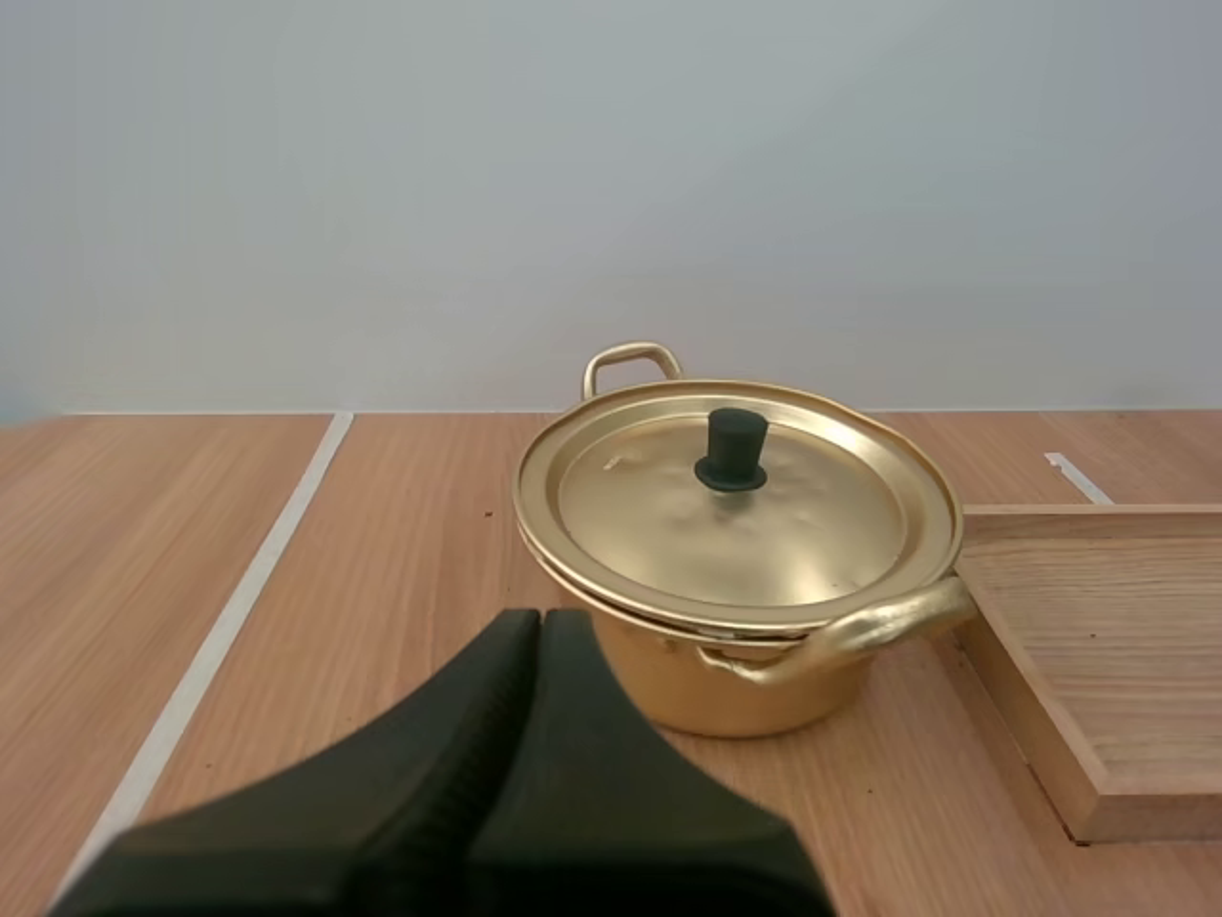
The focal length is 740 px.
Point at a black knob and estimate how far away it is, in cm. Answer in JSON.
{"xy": [732, 469], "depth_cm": 27.7}
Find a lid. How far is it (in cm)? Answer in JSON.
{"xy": [732, 507], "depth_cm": 26.9}
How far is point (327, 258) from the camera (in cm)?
43.7
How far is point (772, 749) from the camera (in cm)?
26.9
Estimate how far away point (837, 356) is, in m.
0.48
